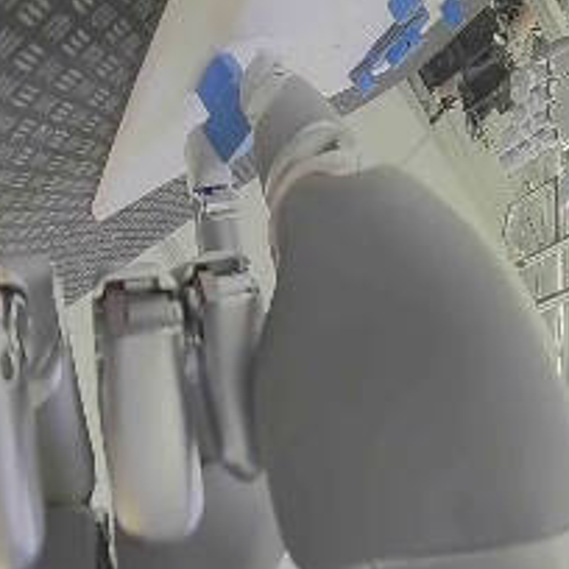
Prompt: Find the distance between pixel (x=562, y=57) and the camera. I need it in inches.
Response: 12.0 inches.

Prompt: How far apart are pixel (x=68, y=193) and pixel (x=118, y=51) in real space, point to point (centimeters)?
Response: 6.6 centimeters.

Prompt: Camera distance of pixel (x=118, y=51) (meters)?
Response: 0.094 meters.

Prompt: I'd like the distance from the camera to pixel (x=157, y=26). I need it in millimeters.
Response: 96 millimeters.

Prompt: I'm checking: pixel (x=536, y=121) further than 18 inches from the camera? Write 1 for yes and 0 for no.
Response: 0

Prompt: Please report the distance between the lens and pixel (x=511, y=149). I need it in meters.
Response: 0.336 meters.

